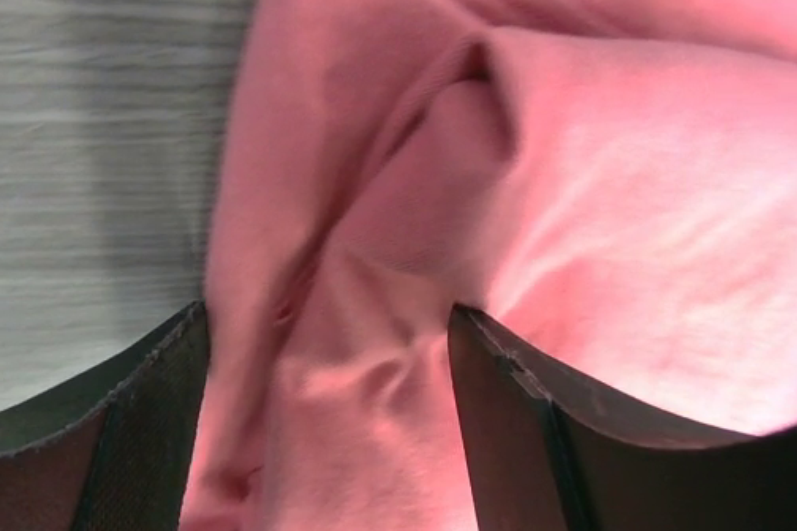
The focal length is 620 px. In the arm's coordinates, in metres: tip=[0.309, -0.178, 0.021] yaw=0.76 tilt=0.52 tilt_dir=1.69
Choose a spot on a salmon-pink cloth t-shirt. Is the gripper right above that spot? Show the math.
Salmon-pink cloth t-shirt: at (508, 108)
Spot straight below the gripper: (332, 313)
Error right in the image: about 0.034 m
Error up in the image: about 0.050 m
Image right, in the arm's axes = (cos(yaw), sin(yaw)) = (cos(0.76), sin(0.76)) = (0.725, 0.689)
Image up, in the arm's axes = (-sin(yaw), cos(yaw)) = (-0.689, 0.725)
Move = error right * image right + error up * image up = 0.034 * (0.725, 0.689) + 0.050 * (-0.689, 0.725) = (-0.010, 0.060) m
Target = tip + move = (0.309, -0.178) + (-0.010, 0.060) = (0.299, -0.118) m
Distance to move = sqrt((-0.010)^2 + 0.060^2) = 0.061 m
Lined up (within 0.02 m)? 0.061 >= 0.02, so no
